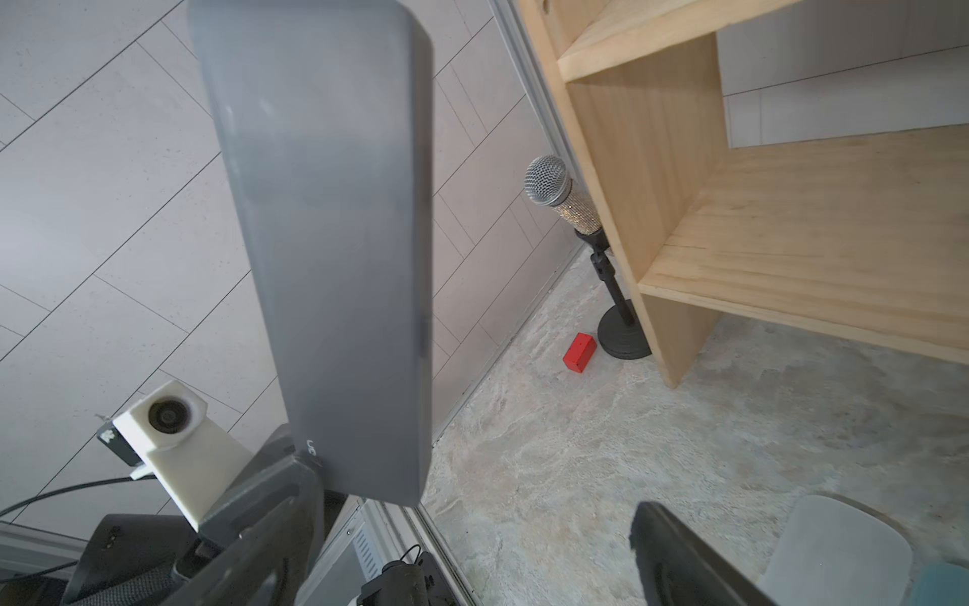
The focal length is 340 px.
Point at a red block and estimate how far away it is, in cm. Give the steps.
Location: (583, 346)
Edge pixels: (570, 369), (590, 335)
Size in the image = √((590 - 570)² + (369 - 335)²) = 39 px
Physical size ≈ 6.5 cm
Distance from the camera = focal length × physical size / size in the image = 340 × 6.5 / 39 = 56.7 cm
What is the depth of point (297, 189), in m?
0.117
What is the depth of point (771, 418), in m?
0.407
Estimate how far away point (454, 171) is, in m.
0.655
